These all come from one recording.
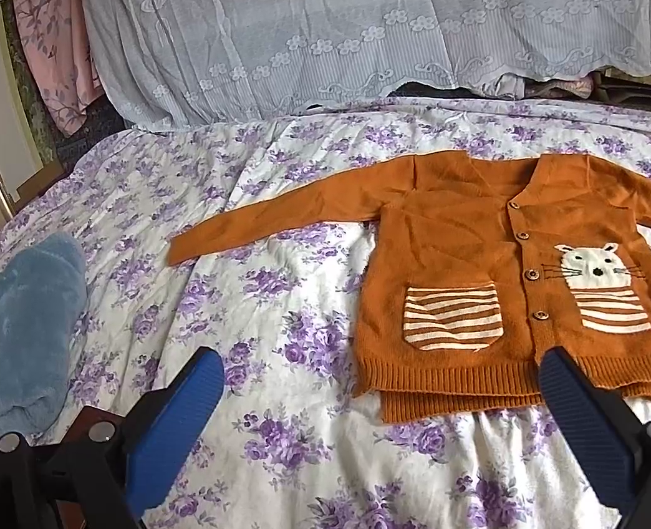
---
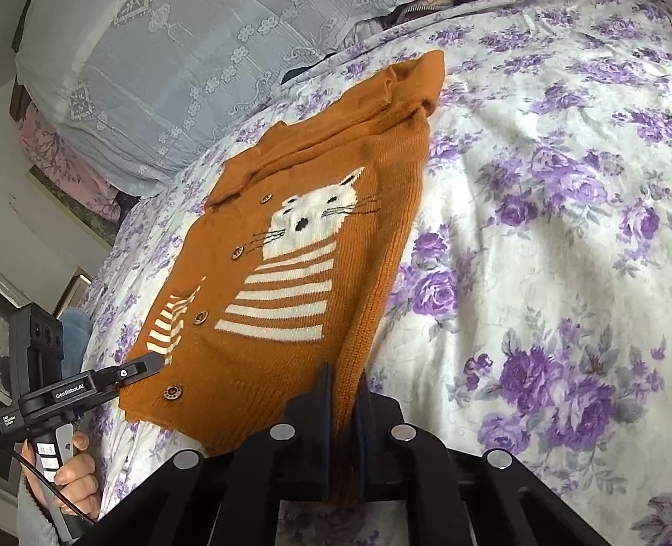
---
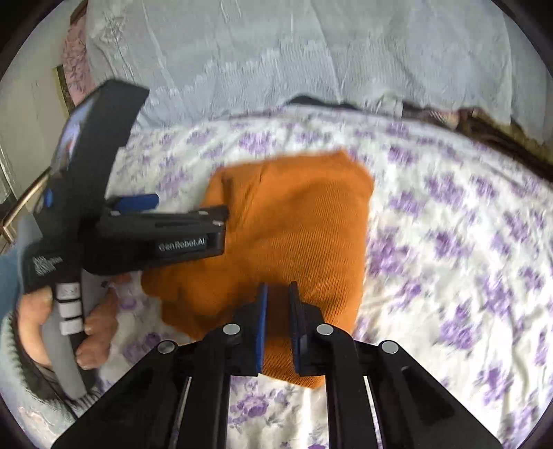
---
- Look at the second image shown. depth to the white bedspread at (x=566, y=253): 9.2 cm
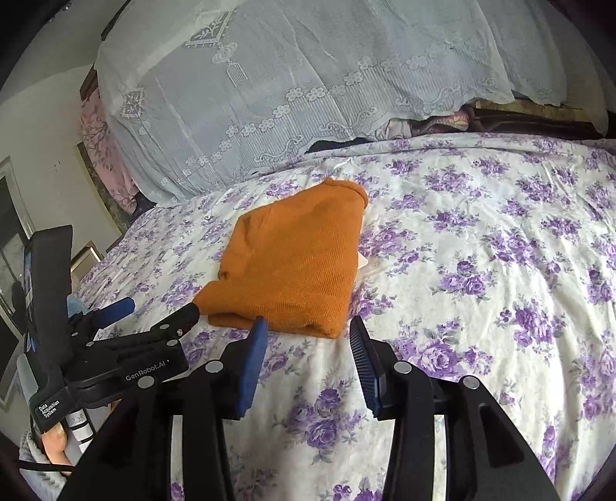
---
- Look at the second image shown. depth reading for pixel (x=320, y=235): 17.9 cm
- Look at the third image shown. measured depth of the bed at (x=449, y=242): 18.7 cm
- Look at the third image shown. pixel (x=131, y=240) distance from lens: 9.0 cm
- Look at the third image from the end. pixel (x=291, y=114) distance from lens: 49.3 cm
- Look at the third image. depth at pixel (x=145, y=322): 16.5 cm
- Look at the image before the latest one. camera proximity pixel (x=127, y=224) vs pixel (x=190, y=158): pixel (x=127, y=224)
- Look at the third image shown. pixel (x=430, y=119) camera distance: 35.3 cm
